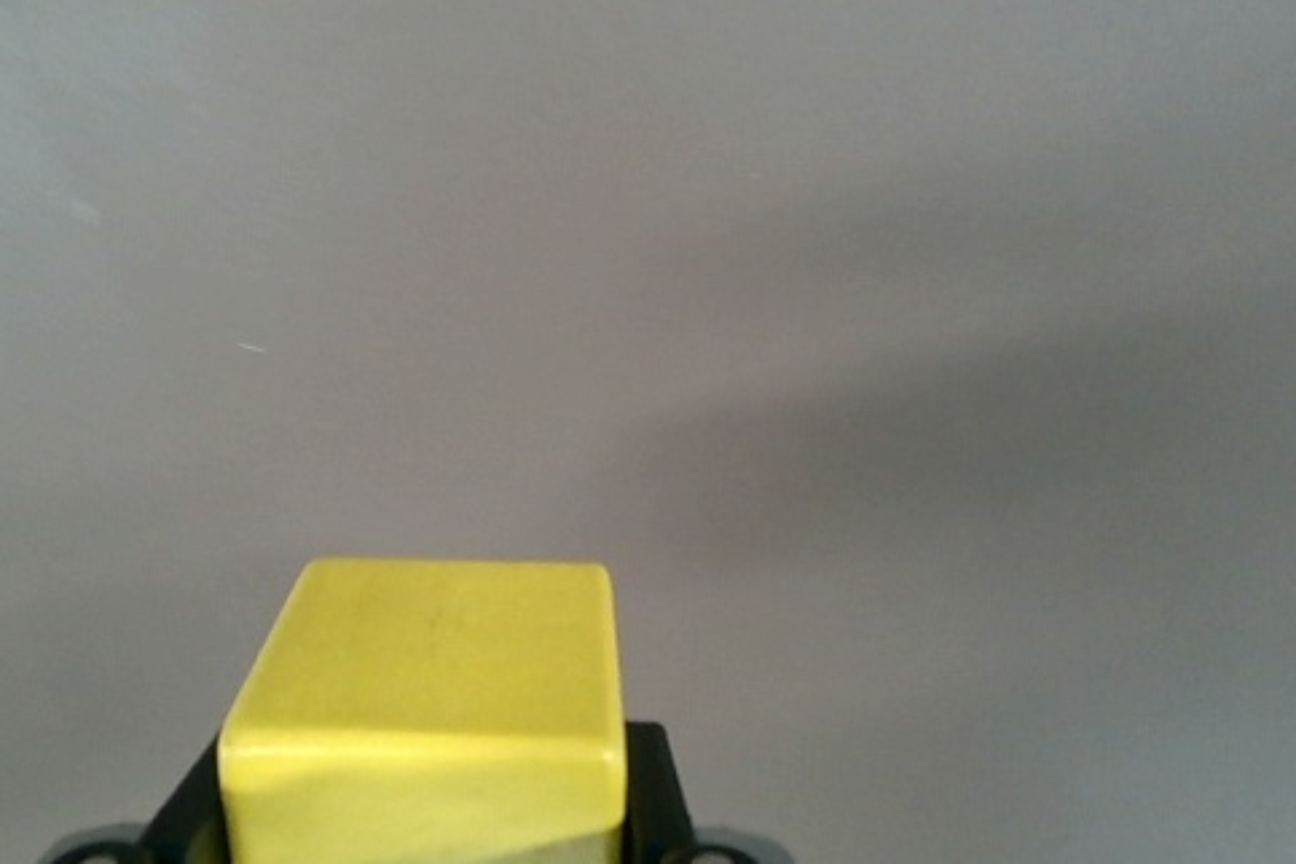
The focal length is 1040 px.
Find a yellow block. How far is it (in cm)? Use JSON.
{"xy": [422, 733], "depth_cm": 13.0}
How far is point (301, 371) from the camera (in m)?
0.35
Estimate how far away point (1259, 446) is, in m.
0.36
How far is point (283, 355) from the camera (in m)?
0.35
